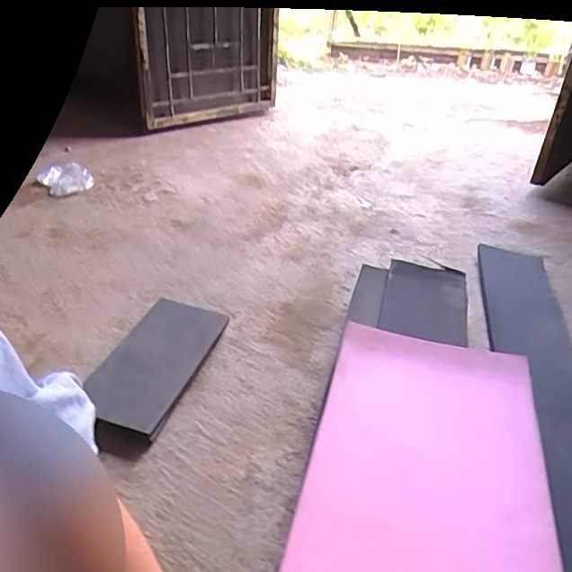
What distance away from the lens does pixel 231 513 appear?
2.064 ft

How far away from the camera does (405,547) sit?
53.2 centimetres

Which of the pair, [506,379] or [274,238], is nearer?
[506,379]

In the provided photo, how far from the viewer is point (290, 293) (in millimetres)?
1052

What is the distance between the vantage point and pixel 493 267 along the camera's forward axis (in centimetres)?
119.1

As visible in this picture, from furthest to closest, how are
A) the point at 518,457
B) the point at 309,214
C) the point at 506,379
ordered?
the point at 309,214 → the point at 506,379 → the point at 518,457

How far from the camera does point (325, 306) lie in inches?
40.27

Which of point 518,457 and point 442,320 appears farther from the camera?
point 442,320

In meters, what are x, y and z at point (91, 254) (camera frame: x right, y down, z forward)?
(-0.431, -0.071, 1.134)

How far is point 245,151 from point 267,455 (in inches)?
49.95

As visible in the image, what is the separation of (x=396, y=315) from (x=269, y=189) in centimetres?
68.3

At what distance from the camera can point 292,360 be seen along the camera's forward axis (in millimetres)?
876

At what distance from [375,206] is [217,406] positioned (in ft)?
2.864

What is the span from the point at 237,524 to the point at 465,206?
1224mm

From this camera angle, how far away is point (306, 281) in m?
1.090

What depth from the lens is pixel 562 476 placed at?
696mm

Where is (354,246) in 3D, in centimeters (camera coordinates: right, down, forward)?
(16.5, -9.4, 123.1)

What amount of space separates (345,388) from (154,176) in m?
1.057

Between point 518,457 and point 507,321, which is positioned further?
point 507,321

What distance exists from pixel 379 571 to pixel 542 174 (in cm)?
185.6

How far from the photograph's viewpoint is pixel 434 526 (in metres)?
0.547

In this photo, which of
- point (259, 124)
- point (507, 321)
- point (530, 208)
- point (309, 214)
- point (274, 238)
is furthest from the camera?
point (259, 124)

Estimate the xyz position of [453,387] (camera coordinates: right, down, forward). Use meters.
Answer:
(0.234, 0.141, 0.714)
